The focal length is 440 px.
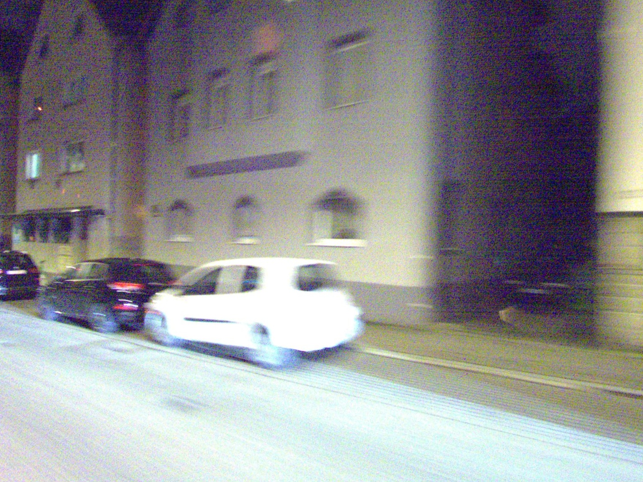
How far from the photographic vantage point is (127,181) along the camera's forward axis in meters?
17.0

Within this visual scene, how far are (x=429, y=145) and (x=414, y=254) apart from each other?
7.05 feet

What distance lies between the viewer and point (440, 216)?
30.4 feet

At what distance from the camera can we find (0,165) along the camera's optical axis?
2475 cm

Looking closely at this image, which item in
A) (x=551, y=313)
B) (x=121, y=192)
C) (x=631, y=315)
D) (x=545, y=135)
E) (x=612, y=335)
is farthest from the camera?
(x=545, y=135)

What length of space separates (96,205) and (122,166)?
1.80m

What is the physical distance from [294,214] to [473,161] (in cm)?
462

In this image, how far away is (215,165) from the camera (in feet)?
39.1

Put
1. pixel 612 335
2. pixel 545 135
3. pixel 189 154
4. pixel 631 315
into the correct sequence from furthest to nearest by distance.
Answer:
pixel 545 135 → pixel 189 154 → pixel 612 335 → pixel 631 315

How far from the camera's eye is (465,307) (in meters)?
11.1

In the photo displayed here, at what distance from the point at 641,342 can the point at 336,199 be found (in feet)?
20.0

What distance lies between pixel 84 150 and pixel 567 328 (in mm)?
17226

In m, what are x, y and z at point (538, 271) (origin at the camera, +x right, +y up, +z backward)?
(5.95, -0.83, -12.92)

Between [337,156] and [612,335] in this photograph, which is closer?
[612,335]

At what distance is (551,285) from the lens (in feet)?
40.7

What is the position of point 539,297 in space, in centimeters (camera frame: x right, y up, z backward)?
(569, -144, -1231)

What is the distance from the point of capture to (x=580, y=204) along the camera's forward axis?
22.6m

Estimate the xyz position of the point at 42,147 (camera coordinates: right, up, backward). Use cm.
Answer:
(-1309, 427, -1956)

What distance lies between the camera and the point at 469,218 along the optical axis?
1115 cm

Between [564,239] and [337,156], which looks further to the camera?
[564,239]

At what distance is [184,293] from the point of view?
6.98 m

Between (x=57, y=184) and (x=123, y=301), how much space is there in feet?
44.3

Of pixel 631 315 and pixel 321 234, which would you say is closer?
pixel 631 315
